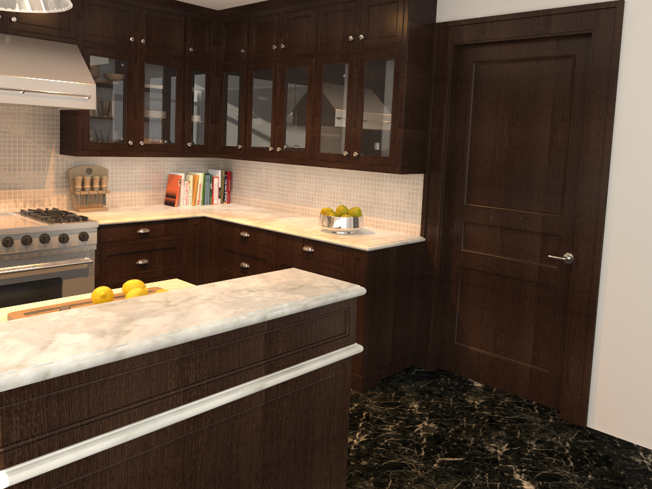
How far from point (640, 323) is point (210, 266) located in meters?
3.02

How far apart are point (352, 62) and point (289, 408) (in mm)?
2722

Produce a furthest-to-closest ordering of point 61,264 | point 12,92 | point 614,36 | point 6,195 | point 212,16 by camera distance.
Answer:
point 212,16 → point 6,195 → point 61,264 → point 12,92 → point 614,36

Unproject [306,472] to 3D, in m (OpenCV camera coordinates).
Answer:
(-0.06, 0.67, 1.75)

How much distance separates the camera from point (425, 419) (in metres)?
3.30

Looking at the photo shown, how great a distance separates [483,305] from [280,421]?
242cm

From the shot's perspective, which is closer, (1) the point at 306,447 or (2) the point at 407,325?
(1) the point at 306,447

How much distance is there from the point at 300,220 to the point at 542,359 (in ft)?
6.40

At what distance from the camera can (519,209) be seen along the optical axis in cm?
350

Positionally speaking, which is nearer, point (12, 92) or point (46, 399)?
point (46, 399)

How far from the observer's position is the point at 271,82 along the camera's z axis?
4335 mm

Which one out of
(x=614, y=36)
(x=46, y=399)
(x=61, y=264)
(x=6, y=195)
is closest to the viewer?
(x=46, y=399)

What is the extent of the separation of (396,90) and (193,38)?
6.54ft

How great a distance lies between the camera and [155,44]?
4.33 m

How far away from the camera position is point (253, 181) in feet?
16.6

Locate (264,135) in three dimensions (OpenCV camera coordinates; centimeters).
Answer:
(-49, -86, 445)

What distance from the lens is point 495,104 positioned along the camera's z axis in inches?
139

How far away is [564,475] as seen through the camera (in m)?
2.81

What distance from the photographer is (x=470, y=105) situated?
3625 mm

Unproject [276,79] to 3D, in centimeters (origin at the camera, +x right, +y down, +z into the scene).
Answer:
(-38, -127, 429)

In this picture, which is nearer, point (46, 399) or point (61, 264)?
point (46, 399)

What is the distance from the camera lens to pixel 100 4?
396cm

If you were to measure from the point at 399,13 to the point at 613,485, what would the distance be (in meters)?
2.80
